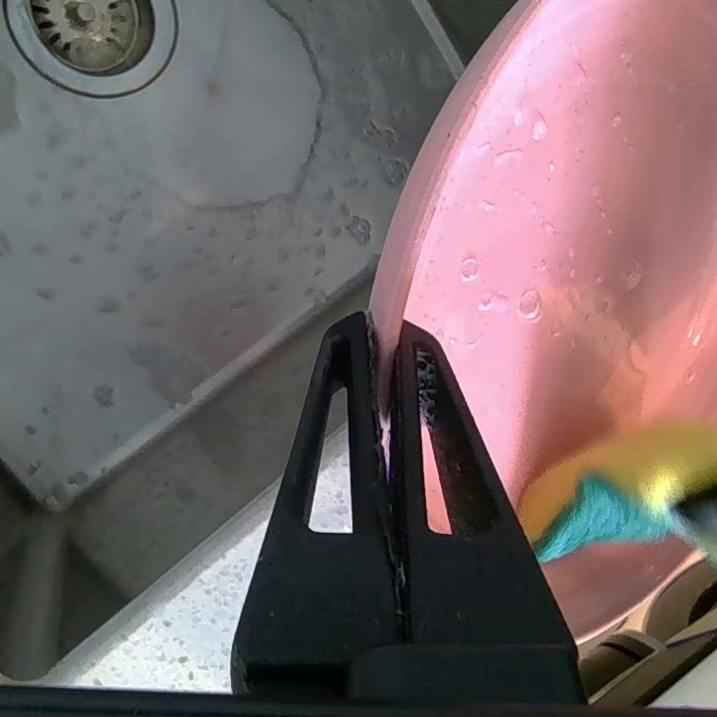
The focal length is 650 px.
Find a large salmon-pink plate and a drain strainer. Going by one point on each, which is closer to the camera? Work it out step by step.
Large salmon-pink plate: at (623, 232), depth ~ 19.3 cm
Drain strainer: at (97, 43), depth ~ 46.3 cm
Depths: 19.3 < 46.3
Closer to the camera: large salmon-pink plate
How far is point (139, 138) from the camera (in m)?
0.472
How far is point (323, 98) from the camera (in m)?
0.516
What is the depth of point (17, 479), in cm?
44.7
